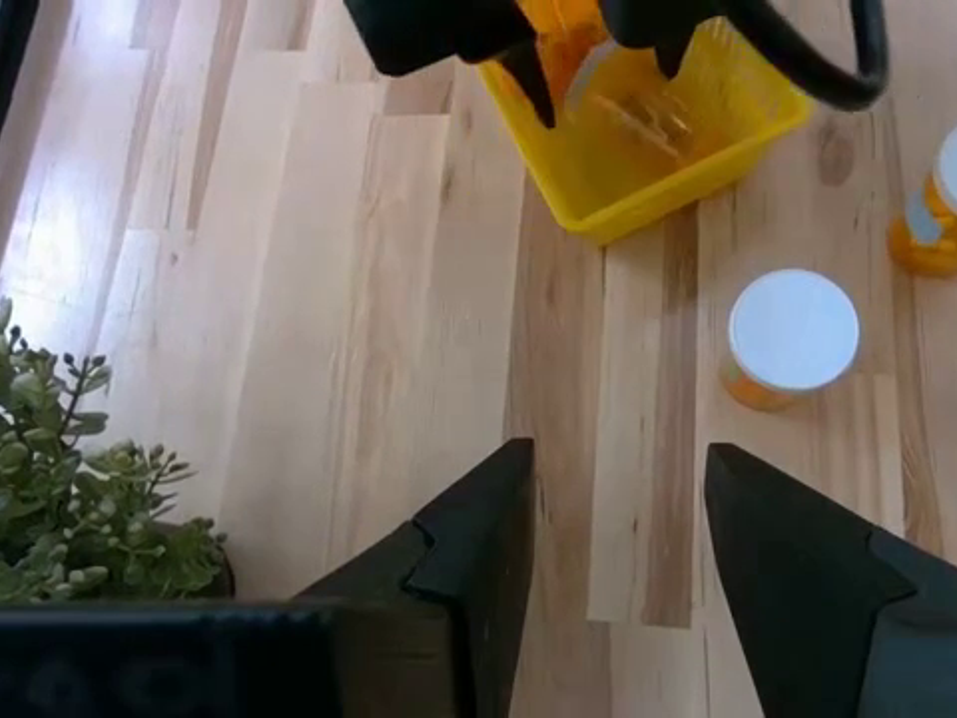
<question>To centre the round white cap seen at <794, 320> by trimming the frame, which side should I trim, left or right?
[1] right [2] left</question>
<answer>2</answer>
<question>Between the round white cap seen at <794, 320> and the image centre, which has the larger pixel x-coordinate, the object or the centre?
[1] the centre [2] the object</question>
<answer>2</answer>
